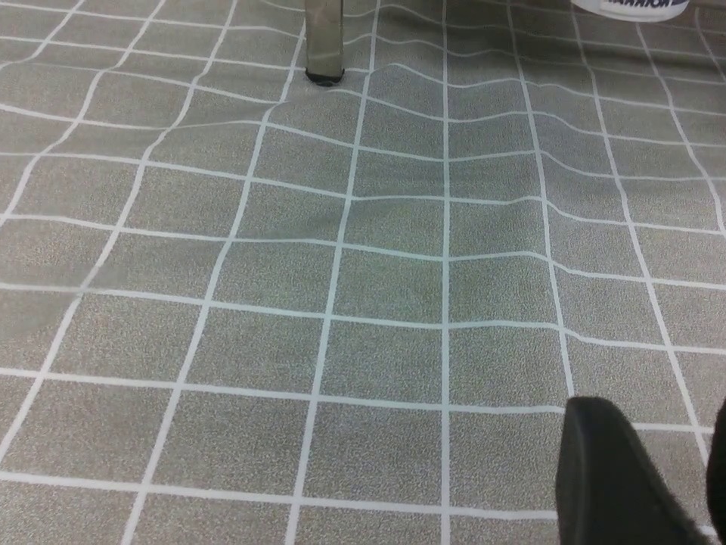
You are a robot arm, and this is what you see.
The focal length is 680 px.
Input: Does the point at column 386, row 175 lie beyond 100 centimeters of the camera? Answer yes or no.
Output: no
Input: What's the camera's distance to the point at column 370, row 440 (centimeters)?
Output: 28.6
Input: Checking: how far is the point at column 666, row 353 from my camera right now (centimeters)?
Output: 33.0
